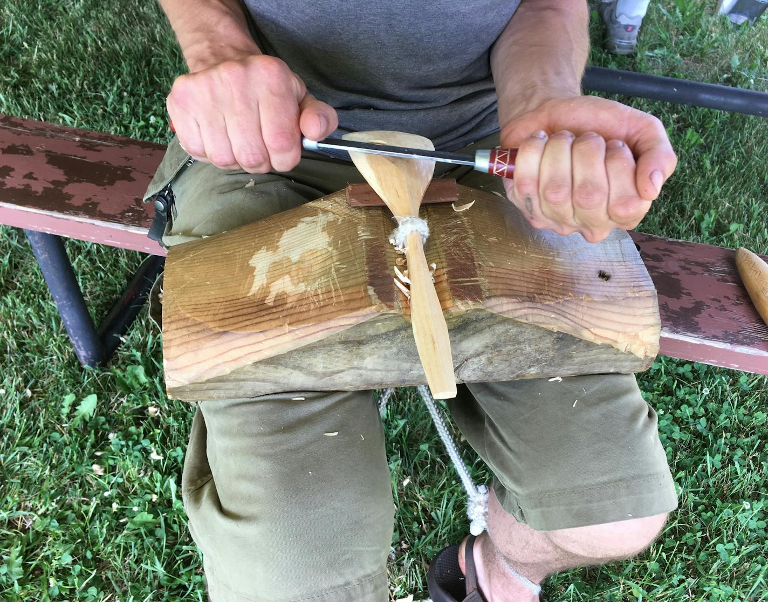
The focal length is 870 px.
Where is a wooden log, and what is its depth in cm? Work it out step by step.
Pixel: (362, 317)
Opposite edges: (163, 309), (654, 294)
Apparent span = √((654 − 163)² + (309 − 294)²) = 491 px
Physical span ≈ 35.9 cm
Depth = focal length × physical span / apparent span = 870 × 35.9 / 491 = 63.6 cm
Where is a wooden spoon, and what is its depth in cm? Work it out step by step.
Pixel: (408, 203)
Opposite edges: (387, 131), (447, 398)
Apparent span = √((447 − 387)² + (398 − 131)²) = 274 px
Physical span ≈ 19.5 cm
Depth = focal length × physical span / apparent span = 870 × 19.5 / 274 = 61.9 cm
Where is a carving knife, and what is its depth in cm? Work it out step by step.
Pixel: (474, 161)
Opposite edges: (301, 141), (513, 164)
Apparent span = √((513 − 301)² + (164 − 141)²) = 213 px
Physical span ≈ 15.2 cm
Depth = focal length × physical span / apparent span = 870 × 15.2 / 213 = 62.1 cm
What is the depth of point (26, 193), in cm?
81.3
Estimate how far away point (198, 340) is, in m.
0.616
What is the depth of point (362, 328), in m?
0.610
